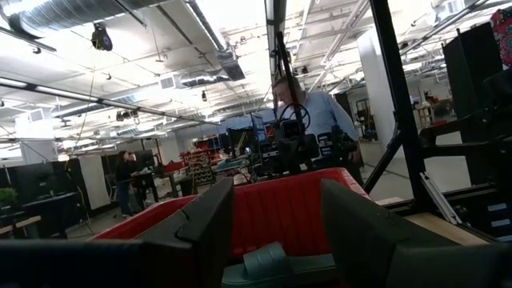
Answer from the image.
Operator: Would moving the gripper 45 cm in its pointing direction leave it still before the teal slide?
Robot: no
